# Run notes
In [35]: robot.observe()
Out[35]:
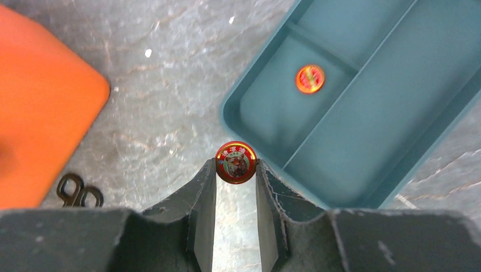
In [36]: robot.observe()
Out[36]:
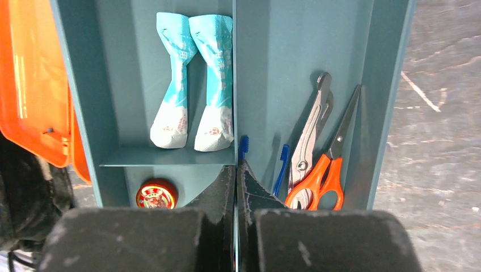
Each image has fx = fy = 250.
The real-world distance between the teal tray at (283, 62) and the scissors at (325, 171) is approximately 3.0 inches.
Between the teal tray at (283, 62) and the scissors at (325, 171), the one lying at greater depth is the scissors.
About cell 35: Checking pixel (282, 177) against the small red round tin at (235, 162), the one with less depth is the small red round tin at (235, 162).
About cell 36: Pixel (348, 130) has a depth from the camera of 6.0 inches.
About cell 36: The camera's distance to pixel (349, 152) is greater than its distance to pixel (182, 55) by 1.3 inches.
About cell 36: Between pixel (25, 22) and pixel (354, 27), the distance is 14.0 inches.
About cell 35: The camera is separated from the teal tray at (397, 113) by 8.3 inches.
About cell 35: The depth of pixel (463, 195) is 7.8 inches.
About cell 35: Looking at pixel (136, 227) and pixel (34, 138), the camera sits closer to pixel (136, 227).
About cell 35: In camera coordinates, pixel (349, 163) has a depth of 8.6 inches.
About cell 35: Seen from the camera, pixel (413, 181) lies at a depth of 8.1 inches.
